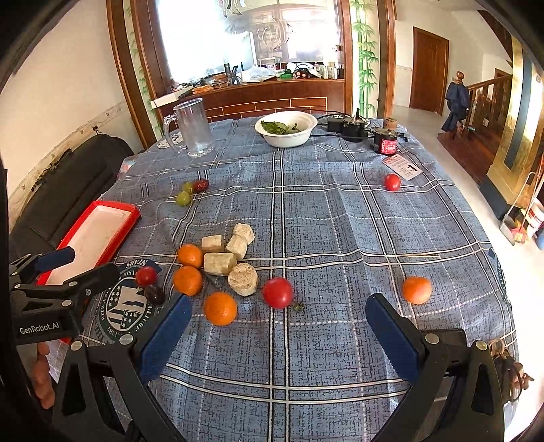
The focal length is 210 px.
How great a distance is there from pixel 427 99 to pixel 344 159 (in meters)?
5.165

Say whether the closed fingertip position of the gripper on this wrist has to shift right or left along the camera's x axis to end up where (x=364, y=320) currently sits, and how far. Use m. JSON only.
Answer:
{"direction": "right", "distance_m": 0.091}

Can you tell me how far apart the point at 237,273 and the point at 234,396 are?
0.134 metres

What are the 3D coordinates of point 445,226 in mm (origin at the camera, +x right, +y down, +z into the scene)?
(272, -11, 259)

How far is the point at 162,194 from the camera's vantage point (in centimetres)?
40.2

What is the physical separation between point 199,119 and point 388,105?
109.3 centimetres

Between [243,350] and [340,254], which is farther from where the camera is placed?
[340,254]

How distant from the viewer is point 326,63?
847 mm

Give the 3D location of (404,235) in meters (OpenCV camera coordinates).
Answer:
(0.183, 0.002, 0.262)

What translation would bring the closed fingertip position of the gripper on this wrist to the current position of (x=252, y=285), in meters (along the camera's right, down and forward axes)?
(-0.028, 0.018, 0.088)

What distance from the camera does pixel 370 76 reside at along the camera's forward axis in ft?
2.981

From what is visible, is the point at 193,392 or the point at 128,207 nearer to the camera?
the point at 193,392

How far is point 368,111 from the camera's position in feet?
3.594

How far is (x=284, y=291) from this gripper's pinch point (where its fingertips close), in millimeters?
81

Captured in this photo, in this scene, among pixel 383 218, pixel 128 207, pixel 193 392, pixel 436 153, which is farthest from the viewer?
pixel 436 153

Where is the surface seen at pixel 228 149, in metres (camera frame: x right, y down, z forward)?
(-0.124, -0.217, 0.500)

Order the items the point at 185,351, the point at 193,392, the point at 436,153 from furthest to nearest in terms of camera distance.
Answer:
the point at 436,153 → the point at 185,351 → the point at 193,392

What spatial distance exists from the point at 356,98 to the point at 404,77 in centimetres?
398.0

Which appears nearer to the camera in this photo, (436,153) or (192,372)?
(192,372)

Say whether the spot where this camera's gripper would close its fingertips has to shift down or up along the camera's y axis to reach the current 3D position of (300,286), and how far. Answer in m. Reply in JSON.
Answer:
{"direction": "down", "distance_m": 0.023}

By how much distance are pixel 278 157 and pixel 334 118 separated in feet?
0.884

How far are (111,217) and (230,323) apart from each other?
0.390m

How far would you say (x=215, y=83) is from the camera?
3.282ft

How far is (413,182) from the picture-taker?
13.59 inches

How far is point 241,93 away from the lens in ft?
3.152

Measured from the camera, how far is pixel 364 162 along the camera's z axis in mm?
373

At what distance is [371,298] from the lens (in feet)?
0.325
